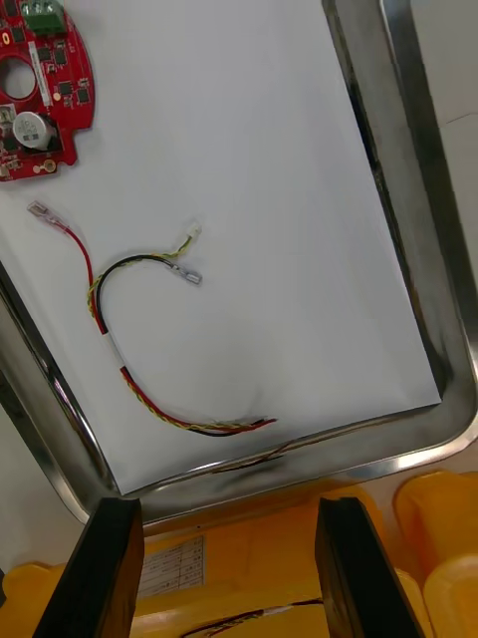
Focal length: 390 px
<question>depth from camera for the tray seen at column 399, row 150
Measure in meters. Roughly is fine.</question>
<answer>About 0.18 meters</answer>
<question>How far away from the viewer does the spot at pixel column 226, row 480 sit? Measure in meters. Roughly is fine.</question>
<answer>About 0.24 meters</answer>
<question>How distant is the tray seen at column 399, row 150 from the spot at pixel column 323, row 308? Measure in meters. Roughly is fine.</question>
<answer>About 0.09 meters</answer>
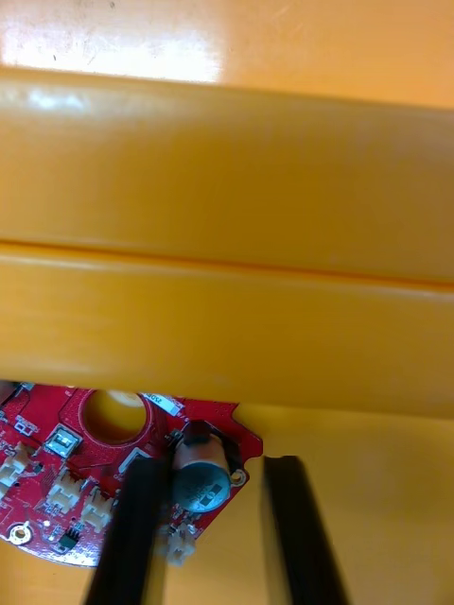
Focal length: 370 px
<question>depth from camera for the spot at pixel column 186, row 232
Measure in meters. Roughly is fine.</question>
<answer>About 0.04 meters</answer>
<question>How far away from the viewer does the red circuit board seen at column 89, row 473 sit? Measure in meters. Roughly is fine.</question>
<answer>About 0.11 meters</answer>
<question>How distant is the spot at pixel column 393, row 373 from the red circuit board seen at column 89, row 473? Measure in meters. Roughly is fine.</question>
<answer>About 0.10 meters</answer>
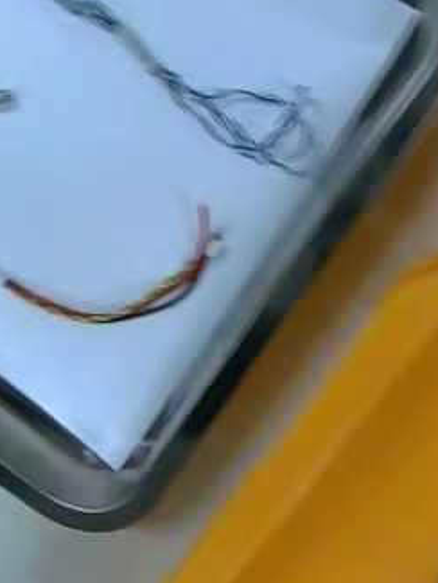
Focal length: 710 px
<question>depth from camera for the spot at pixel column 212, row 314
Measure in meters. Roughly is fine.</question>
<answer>About 0.28 meters</answer>
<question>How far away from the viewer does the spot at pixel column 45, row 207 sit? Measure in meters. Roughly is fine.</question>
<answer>About 0.28 meters</answer>
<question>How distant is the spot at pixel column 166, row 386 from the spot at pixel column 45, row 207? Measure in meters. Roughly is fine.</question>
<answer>About 0.09 meters</answer>
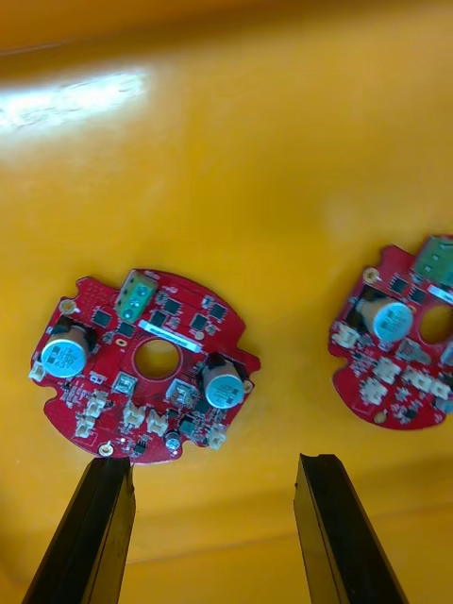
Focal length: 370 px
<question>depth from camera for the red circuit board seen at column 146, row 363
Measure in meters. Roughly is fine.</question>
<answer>About 0.16 meters</answer>
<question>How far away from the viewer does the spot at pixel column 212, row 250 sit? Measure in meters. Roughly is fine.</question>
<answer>About 0.15 meters</answer>
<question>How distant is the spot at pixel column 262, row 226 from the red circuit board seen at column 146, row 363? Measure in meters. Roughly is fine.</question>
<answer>About 0.08 meters</answer>
